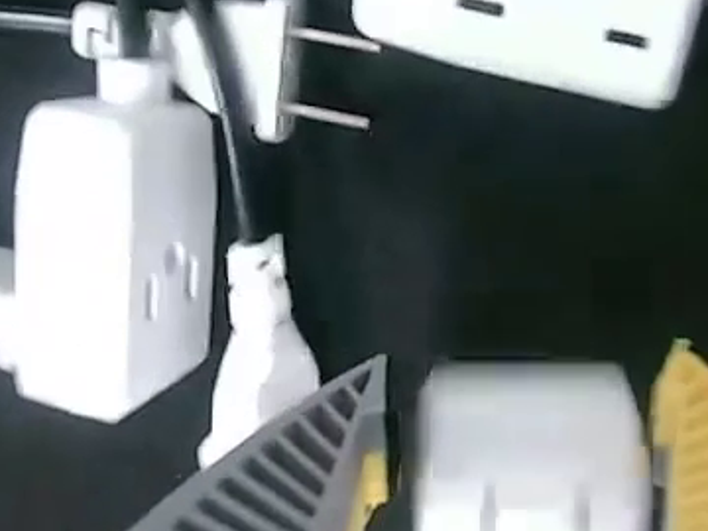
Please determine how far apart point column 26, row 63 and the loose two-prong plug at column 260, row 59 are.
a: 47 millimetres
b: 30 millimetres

a

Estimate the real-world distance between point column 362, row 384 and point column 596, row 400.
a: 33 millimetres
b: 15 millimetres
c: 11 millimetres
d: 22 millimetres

a

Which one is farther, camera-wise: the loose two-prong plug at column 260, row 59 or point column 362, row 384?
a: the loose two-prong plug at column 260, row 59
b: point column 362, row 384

a

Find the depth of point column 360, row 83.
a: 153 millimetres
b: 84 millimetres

a

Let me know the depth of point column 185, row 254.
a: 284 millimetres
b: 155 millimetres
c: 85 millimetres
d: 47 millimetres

b

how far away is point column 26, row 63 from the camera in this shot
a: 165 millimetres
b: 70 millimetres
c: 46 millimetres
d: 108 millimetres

a

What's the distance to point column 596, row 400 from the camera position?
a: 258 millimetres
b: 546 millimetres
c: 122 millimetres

c

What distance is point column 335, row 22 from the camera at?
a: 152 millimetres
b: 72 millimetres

a

